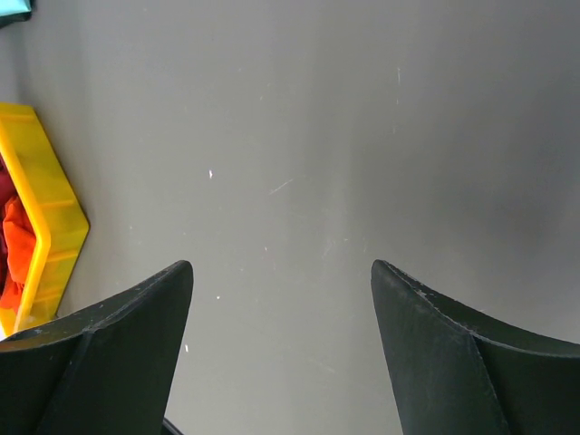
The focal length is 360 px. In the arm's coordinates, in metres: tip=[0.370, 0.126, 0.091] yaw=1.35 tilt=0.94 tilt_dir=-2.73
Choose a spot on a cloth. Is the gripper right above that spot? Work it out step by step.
Cloth: at (19, 233)
Where the gripper would land: (364, 239)
Gap right in the image ~ -0.430 m
Gap up in the image ~ -0.044 m
Image right, in the arm's axes = (cos(yaw), sin(yaw)) = (cos(1.35), sin(1.35)) = (0.219, 0.976)
Image up, in the arm's axes = (-sin(yaw), cos(yaw)) = (-0.976, 0.219)
Move = gap right * image right + gap up * image up = -0.430 * (0.219, 0.976) + (-0.044) * (-0.976, 0.219) = (-0.051, -0.429) m
Target = tip + move = (0.370, 0.126) + (-0.051, -0.429) = (0.319, -0.303) m
Length of the move = sqrt((-0.051)**2 + (-0.429)**2) = 0.432 m
Lined up (within 0.02 m)? 0.432 >= 0.02, so no
